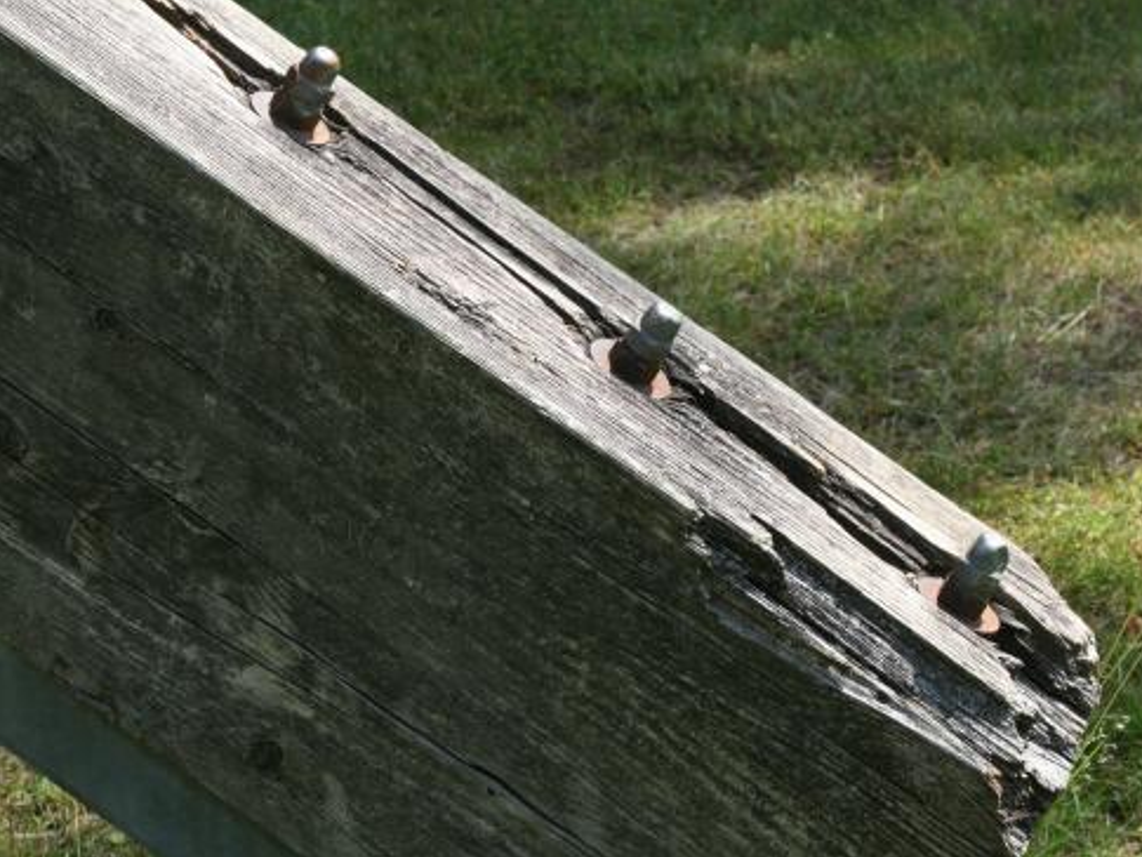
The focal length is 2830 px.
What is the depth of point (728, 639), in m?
1.55
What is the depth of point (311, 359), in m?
1.57
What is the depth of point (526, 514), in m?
1.55
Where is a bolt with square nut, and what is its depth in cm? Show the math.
Pixel: (643, 349)
Edges: (620, 377), (674, 309)
Span in pixels = √((674 - 620)² + (377 - 309)²) = 87 px
True span ≈ 5.0 cm
Depth = focal length · true span / span in pixels = 2830 · 5.0 / 87 = 162.6 cm
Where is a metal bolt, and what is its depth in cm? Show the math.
Pixel: (975, 578)
Edges: (954, 615), (999, 535)
Span in pixels = √((999 - 954)² + (615 - 535)²) = 92 px
True span ≈ 5.2 cm
Depth = focal length · true span / span in pixels = 2830 · 5.2 / 92 = 160.0 cm
